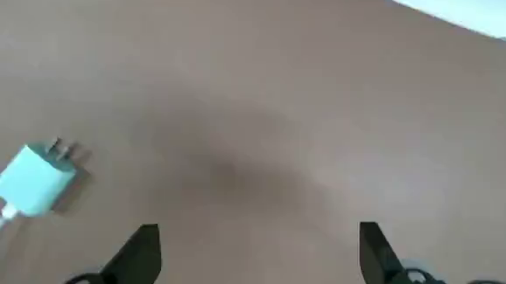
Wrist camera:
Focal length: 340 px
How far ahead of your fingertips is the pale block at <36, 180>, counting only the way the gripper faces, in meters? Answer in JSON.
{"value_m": 0.117}
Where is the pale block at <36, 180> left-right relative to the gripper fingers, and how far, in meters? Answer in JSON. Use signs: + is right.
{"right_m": -0.192}
